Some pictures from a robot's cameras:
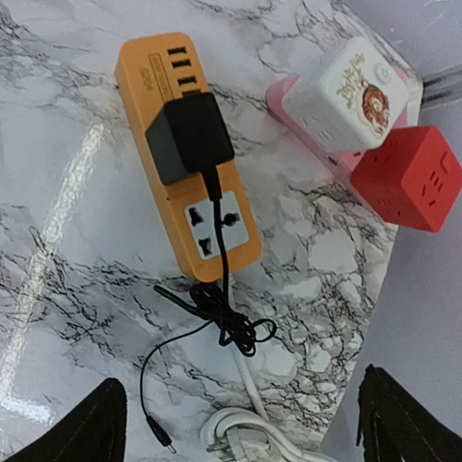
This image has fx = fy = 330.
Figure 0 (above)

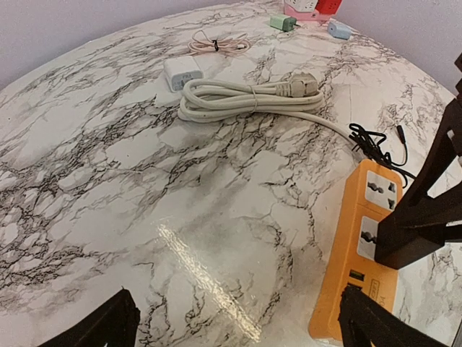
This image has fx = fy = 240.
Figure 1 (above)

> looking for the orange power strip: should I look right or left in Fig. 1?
right
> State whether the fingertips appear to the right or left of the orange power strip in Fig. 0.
right
